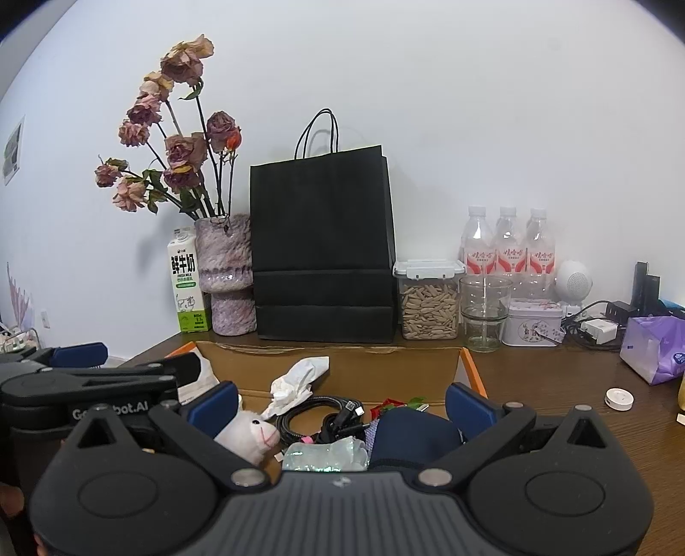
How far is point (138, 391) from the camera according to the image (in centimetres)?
12.2

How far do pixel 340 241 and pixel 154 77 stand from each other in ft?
1.592

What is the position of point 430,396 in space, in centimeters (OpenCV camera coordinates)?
(9.4, 9.6, 33.0)

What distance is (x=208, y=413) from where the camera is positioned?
4.04 inches

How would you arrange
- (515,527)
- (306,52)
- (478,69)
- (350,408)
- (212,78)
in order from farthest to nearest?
(212,78), (306,52), (478,69), (350,408), (515,527)

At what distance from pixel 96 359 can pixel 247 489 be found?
231 mm

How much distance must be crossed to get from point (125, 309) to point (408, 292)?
86.5cm

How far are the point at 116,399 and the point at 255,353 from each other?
0.834 ft

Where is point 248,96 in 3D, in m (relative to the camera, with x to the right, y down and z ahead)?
(-0.215, -0.483, 0.583)

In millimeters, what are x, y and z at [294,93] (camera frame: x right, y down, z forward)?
(-105, -460, 561)

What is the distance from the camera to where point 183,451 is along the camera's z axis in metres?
0.063

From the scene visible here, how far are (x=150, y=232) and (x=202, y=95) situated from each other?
0.395 m

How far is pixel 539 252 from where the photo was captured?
49.6 cm

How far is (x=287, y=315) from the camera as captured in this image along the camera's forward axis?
569 millimetres

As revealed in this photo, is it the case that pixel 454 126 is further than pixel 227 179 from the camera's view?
No

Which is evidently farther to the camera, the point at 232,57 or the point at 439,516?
the point at 232,57

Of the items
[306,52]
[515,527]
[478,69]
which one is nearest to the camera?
[515,527]

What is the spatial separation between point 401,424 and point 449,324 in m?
0.324

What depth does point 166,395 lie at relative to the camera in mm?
133

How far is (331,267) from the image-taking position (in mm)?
532

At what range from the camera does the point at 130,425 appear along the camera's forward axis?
0.243 feet

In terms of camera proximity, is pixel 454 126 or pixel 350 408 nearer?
pixel 350 408

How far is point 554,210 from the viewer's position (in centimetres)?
50.3
